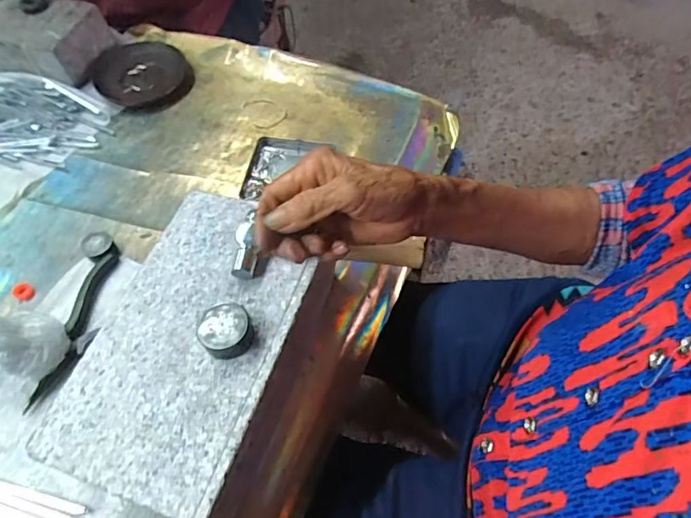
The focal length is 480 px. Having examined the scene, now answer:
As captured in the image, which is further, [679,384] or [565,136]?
[565,136]

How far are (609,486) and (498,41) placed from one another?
1534mm

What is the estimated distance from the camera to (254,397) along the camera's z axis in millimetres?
345

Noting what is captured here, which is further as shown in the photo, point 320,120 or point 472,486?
point 320,120

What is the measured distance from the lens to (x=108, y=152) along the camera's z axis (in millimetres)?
596

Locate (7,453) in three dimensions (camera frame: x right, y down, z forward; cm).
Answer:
(-28.3, 16.3, 40.6)

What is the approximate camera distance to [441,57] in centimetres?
148.8

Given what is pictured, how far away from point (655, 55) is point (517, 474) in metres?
1.61

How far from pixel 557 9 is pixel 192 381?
173.3 centimetres

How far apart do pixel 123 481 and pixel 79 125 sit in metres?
0.48

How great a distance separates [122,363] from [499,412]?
11.42 inches

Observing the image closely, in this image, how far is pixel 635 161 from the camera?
125.4 centimetres

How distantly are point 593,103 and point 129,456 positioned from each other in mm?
1459

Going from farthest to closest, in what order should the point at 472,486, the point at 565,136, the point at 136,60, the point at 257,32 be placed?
1. the point at 565,136
2. the point at 257,32
3. the point at 136,60
4. the point at 472,486

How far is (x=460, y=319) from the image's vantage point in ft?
1.72

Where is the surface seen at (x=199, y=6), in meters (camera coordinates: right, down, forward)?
(-0.258, -0.445, 0.854)

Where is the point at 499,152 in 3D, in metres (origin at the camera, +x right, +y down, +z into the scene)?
(0.405, -0.279, 1.273)

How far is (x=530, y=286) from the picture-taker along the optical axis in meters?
0.52

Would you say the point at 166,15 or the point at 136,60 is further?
the point at 166,15

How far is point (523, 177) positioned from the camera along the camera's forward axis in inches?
48.76

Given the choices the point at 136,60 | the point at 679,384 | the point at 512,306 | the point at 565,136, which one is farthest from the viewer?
the point at 565,136

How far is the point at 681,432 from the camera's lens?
20.6cm

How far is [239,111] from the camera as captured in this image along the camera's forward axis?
617mm
